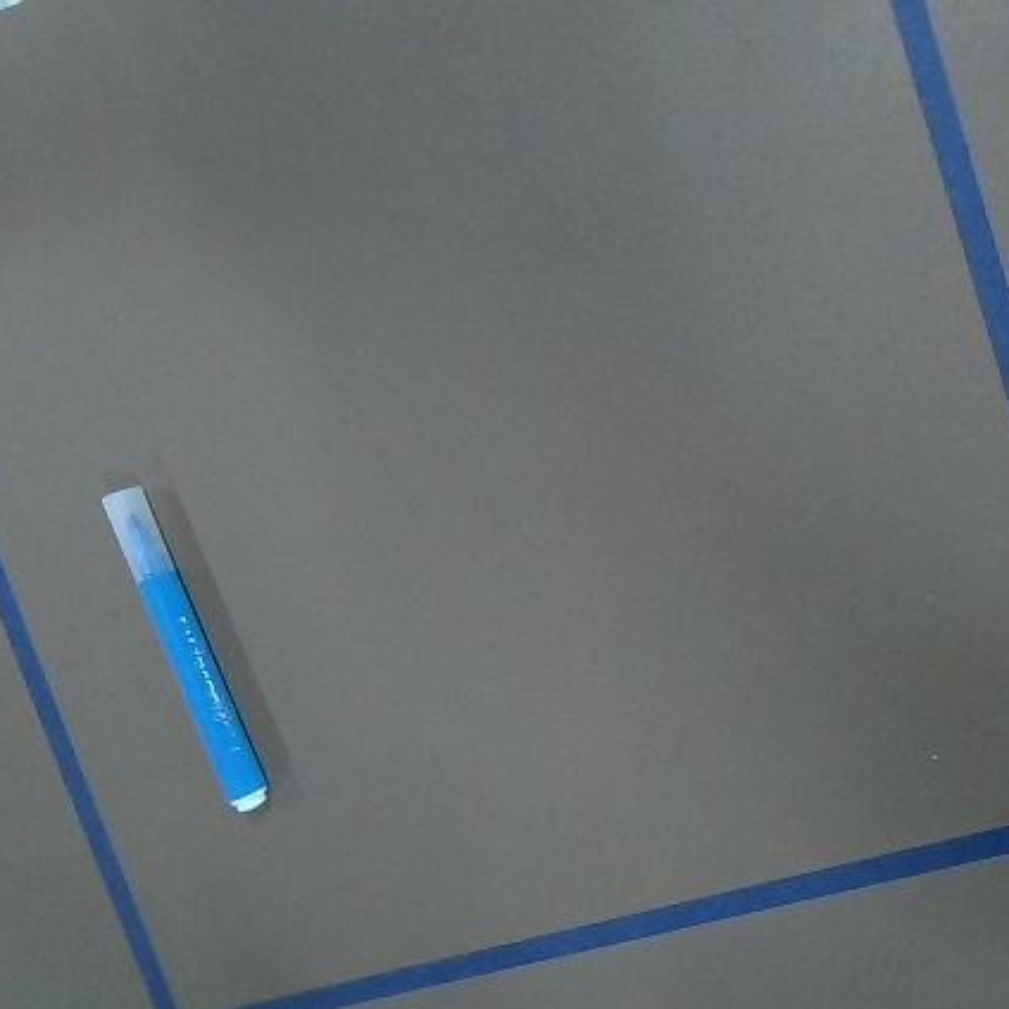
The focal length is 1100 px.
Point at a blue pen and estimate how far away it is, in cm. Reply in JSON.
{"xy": [174, 619], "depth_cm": 42.5}
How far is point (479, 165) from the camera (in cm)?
38.6
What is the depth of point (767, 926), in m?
0.402
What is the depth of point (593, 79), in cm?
37.4
